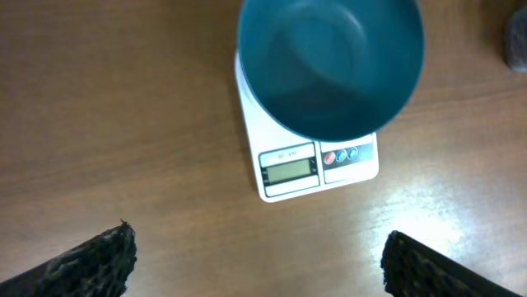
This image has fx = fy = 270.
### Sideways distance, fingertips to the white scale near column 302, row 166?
right by 1.8 in

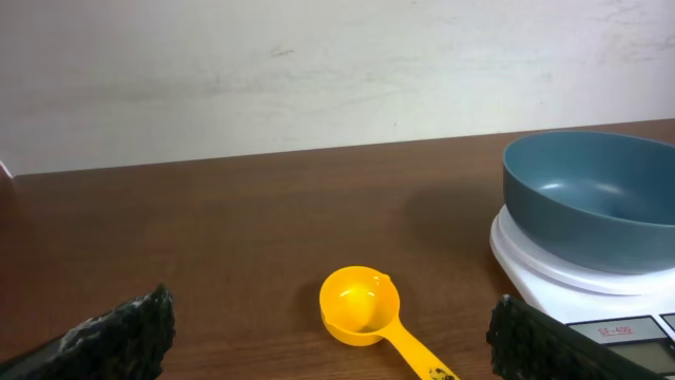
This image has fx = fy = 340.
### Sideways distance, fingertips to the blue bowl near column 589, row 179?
right by 10.5 in

